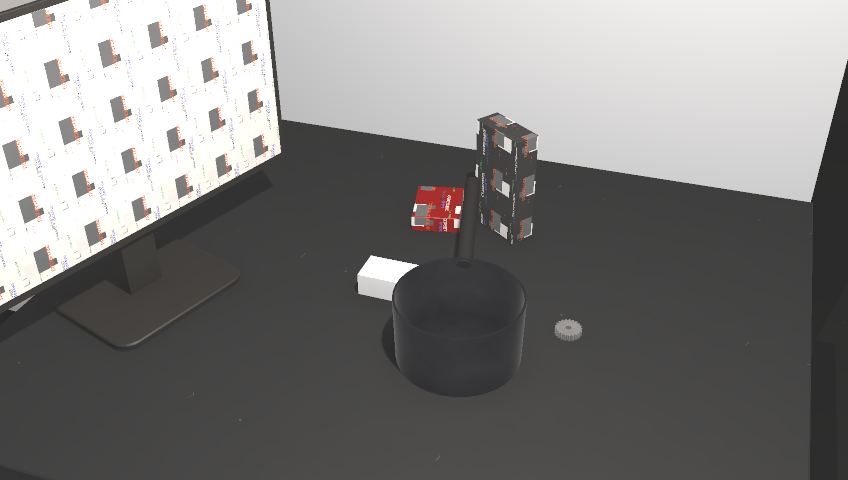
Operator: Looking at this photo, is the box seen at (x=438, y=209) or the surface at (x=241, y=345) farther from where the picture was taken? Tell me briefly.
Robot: My answer is the box seen at (x=438, y=209).
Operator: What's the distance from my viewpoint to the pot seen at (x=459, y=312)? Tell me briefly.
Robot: Close to 1.30 meters.
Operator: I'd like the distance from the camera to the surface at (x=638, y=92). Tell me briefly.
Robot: The depth is 1.68 meters.
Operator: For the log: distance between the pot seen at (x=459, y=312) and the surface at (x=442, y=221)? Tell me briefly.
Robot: Straight line: 0.21 meters.
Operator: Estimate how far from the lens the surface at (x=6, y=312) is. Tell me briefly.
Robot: 2.56 meters, roughly.
